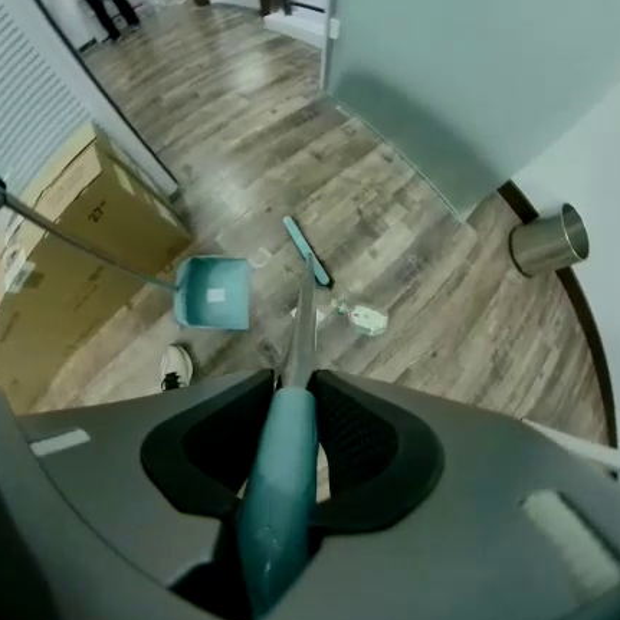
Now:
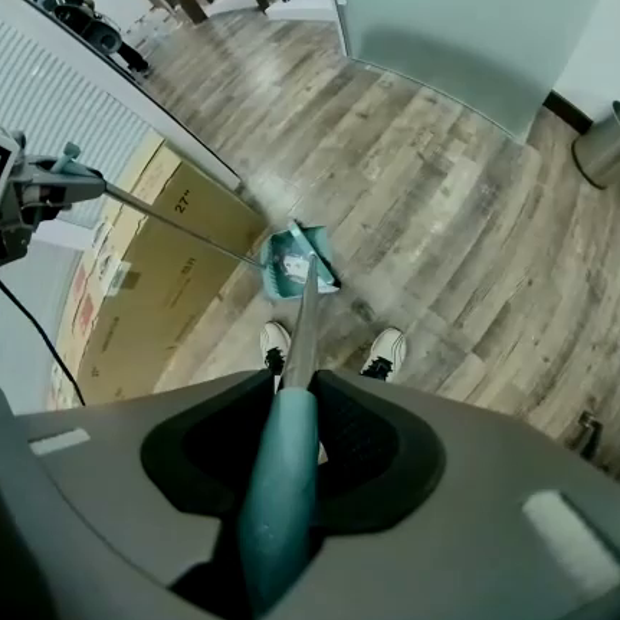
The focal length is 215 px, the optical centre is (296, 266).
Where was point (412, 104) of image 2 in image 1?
[367, 157]
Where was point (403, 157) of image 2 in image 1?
[343, 209]
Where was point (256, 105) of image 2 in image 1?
[218, 112]
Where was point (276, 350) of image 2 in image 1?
[175, 375]
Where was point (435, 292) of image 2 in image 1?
[340, 348]
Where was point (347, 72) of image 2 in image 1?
[316, 106]
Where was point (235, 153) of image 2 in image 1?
[180, 156]
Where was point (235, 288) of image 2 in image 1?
[145, 301]
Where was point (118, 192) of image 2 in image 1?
[21, 205]
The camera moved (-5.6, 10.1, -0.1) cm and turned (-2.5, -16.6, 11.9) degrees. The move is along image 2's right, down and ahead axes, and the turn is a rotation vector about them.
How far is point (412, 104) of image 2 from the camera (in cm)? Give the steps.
Match in image 1: (367, 157)
Lens distortion: too large to triangulate
Estimated depth: about 70.4 cm
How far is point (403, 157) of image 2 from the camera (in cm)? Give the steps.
Match in image 1: (343, 209)
Lens distortion: too large to triangulate
Estimated depth: about 69.2 cm
